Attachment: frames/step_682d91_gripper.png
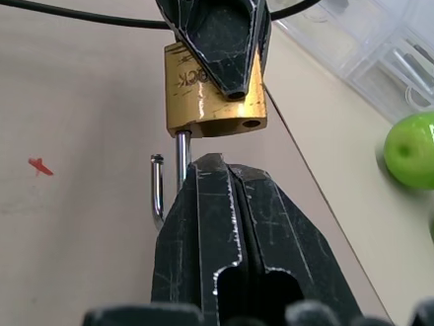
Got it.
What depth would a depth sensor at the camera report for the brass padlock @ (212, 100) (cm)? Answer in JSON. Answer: {"answer_cm": 10.4}
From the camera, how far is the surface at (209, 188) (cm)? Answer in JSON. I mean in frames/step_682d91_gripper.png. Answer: {"answer_cm": 7.5}
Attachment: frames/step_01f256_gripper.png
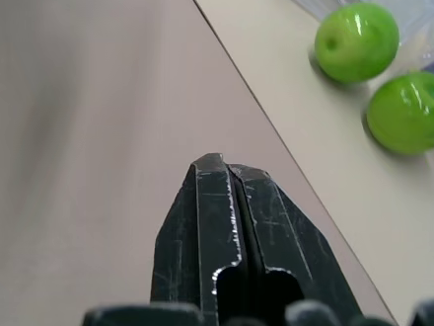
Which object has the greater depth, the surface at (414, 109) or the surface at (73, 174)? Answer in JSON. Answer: {"answer": "surface at (414, 109)"}
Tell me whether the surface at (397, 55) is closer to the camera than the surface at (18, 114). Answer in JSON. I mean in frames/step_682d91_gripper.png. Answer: {"answer": false}
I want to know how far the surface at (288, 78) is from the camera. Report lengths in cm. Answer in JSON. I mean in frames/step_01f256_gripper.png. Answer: {"answer_cm": 37.4}
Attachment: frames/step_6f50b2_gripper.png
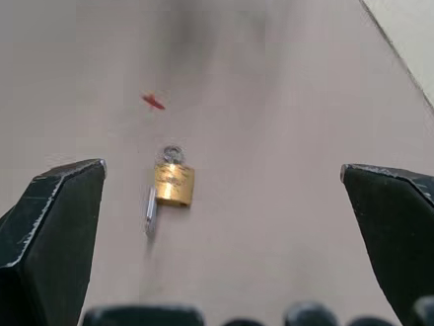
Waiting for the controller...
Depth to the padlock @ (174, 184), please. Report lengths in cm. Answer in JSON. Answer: {"answer_cm": 22.1}
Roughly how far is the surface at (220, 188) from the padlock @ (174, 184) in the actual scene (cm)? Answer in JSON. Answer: {"answer_cm": 2.9}
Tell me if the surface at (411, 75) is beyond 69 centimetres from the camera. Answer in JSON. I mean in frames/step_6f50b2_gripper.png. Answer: {"answer": false}
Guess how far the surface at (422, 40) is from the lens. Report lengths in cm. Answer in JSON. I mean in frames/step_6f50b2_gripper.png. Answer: {"answer_cm": 35.7}
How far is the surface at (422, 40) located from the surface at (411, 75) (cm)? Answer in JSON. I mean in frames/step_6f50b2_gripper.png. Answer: {"answer_cm": 5.0}
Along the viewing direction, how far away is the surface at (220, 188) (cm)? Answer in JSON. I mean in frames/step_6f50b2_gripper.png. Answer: {"answer_cm": 23.4}
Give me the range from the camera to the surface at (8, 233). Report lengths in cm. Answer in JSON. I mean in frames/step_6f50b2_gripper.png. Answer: {"answer_cm": 6.1}
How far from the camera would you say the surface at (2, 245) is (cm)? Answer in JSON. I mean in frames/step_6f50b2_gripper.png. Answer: {"answer_cm": 5.9}
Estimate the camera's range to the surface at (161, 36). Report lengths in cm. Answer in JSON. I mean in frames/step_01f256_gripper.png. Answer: {"answer_cm": 32.0}
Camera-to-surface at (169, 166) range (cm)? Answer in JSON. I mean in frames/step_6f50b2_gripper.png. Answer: {"answer_cm": 22.7}
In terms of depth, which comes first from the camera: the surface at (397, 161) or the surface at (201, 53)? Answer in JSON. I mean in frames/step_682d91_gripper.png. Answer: {"answer": "surface at (201, 53)"}
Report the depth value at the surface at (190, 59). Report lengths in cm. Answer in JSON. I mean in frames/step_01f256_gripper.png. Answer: {"answer_cm": 32.3}
